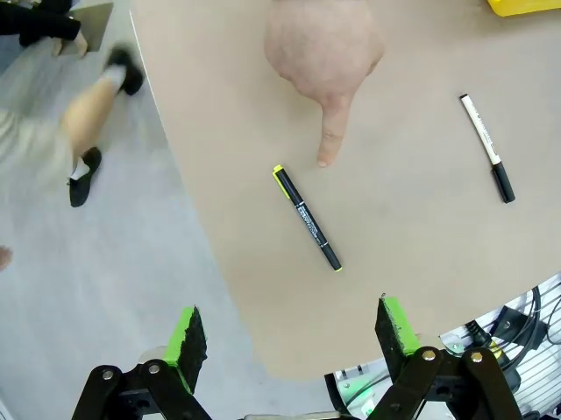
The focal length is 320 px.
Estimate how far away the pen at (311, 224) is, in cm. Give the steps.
True span ≈ 13.5 cm
Endpoints: (275, 166), (340, 270)
Span in the image = √((340 - 275)² + (270 - 166)²) = 123 px
Distance = focal length · true span / span in the image = 320 · 13.5 / 123 = 35.1 cm
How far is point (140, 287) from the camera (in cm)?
137.3
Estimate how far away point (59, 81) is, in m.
1.294
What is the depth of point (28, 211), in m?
1.431
